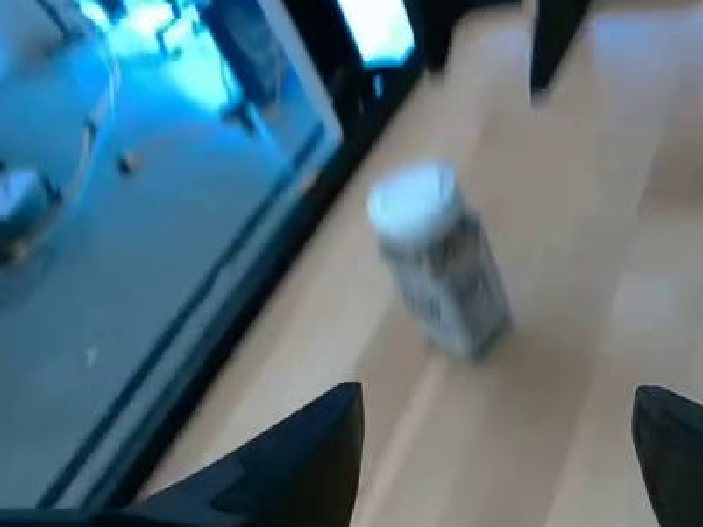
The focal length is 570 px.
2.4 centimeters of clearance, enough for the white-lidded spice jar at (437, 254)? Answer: no
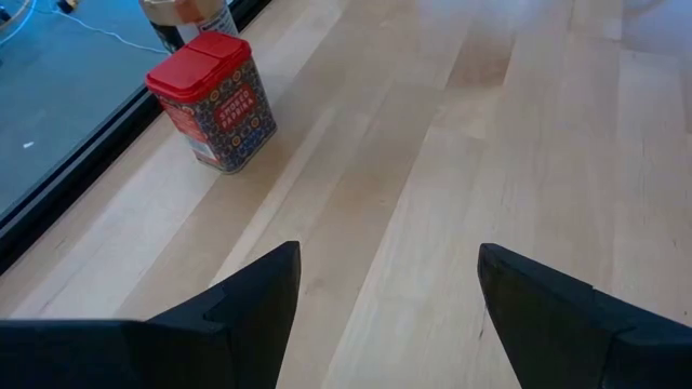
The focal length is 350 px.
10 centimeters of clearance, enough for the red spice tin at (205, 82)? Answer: yes
